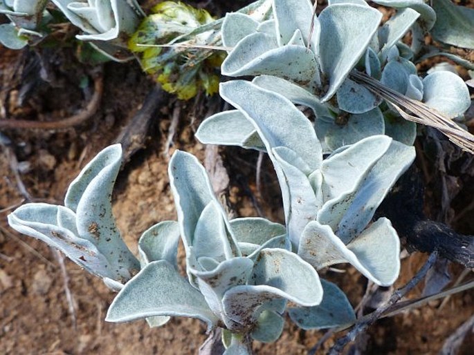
Q1. please estimate depth for the dried twig @ (382, 309)
No need to be exact. Answer in a sentence.
A1. From where the picture was taken, the dried twig @ (382, 309) is about 339 mm away.

Q2. please estimate depth for the silvery-green leaf @ (100, 209)
No need to be exact. Answer in a sentence.
A2. From where the picture was taken, the silvery-green leaf @ (100, 209) is about 307 mm away.

Q3. please estimate depth for point (288, 273)
No need to be exact. Answer in a sentence.
A3. From where the picture was taken, point (288, 273) is about 294 mm away.

Q4. please estimate depth for point (418, 94)
No need to be exact. Answer in a sentence.
A4. From where the picture was taken, point (418, 94) is about 336 mm away.

